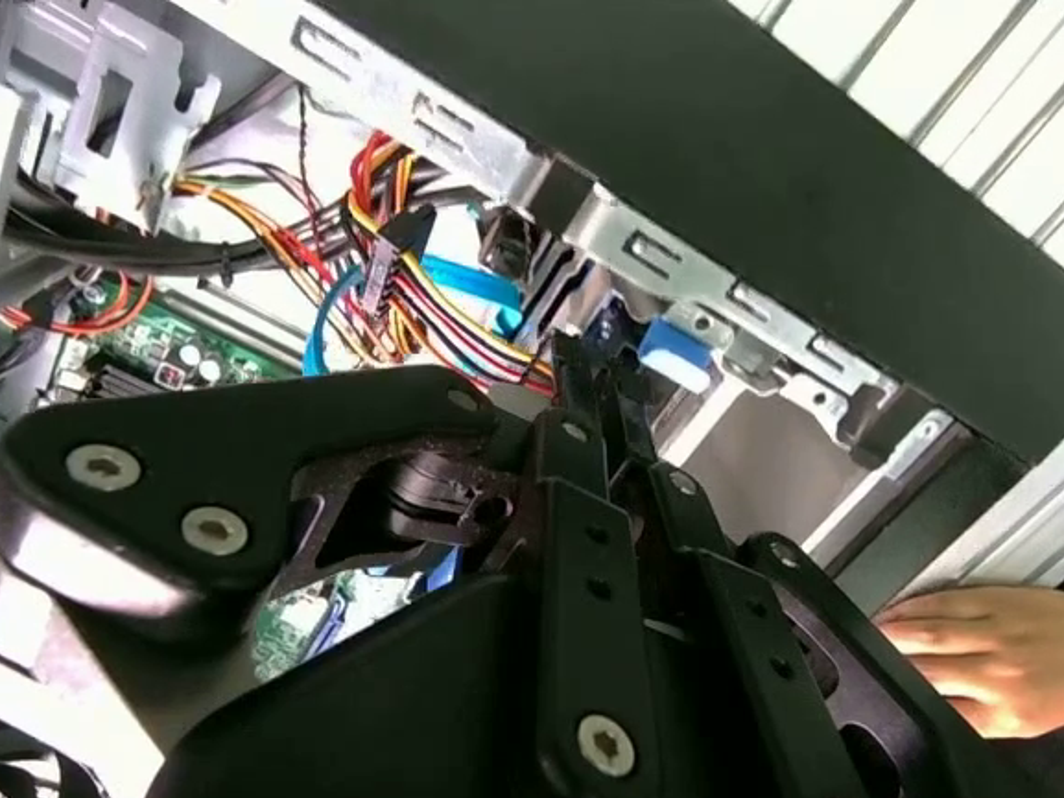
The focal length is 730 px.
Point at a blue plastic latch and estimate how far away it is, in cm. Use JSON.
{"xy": [668, 351], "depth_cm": 16.2}
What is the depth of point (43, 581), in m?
0.066
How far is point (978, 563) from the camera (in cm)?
41.3
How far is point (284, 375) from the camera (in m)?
0.320
